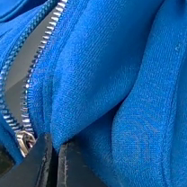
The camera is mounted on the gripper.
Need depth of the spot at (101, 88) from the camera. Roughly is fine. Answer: Somewhere near 14 cm.
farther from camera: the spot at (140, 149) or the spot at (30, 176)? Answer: It's the spot at (140, 149).
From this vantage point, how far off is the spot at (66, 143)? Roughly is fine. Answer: Approximately 13 cm.
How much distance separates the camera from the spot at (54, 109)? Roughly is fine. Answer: 13 cm or so.
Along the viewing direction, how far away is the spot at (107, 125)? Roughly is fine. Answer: About 15 cm.
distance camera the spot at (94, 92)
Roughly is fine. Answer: That's 14 cm.
